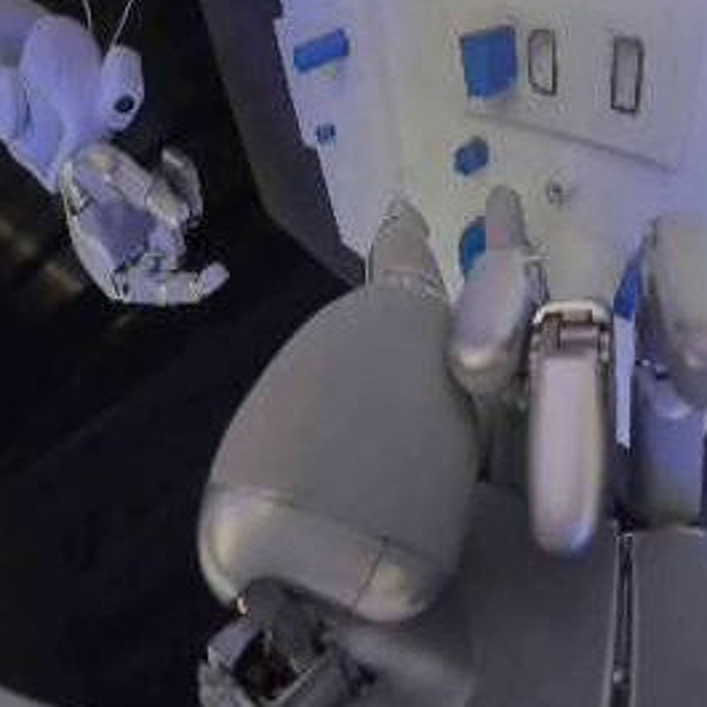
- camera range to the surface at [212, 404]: 93.2 cm
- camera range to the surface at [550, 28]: 10.3 cm
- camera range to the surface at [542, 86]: 12.1 cm
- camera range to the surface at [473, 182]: 19.4 cm
